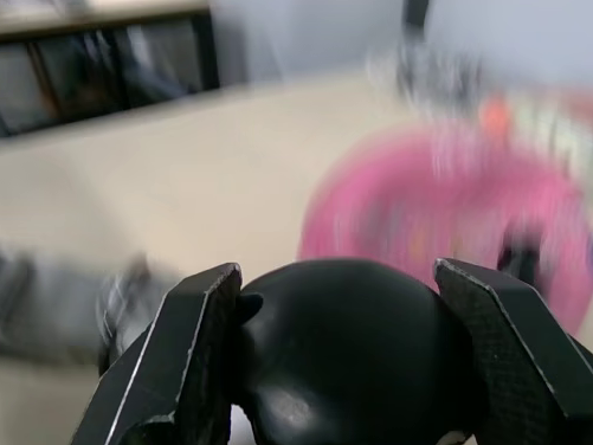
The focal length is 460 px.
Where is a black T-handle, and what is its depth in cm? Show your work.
Pixel: (345, 369)
Endpoints: (234, 353), (483, 394)
Apparent size = √((483 − 234)² + (394 − 353)²) = 252 px
True size ≈ 4.2 cm
Depth = focal length × true size / apparent size = 460 × 4.2 / 252 = 7.7 cm
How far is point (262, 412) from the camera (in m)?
0.072
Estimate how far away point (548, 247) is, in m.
0.234
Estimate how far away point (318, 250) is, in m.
0.272
